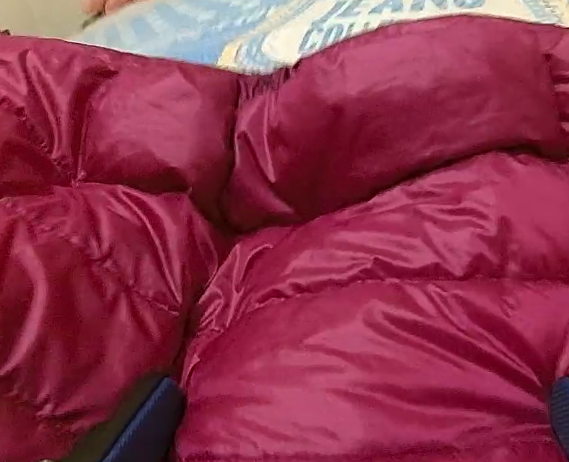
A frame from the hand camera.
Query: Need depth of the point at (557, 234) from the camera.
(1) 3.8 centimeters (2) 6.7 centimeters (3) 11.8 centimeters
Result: 3
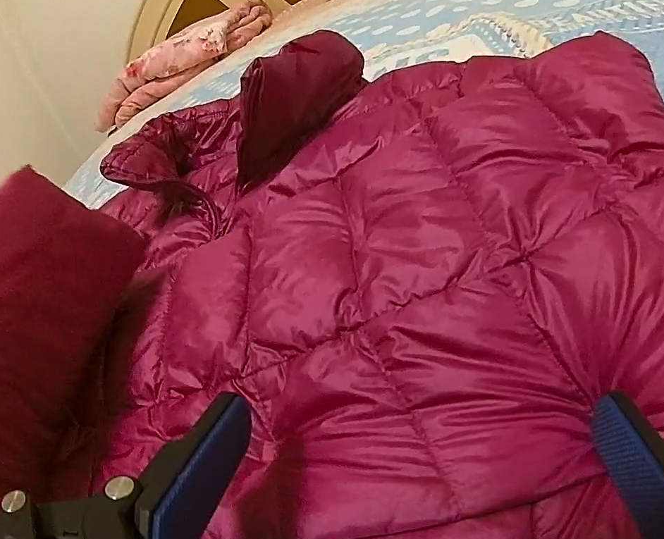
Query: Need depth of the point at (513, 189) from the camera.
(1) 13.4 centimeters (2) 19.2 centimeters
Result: 1
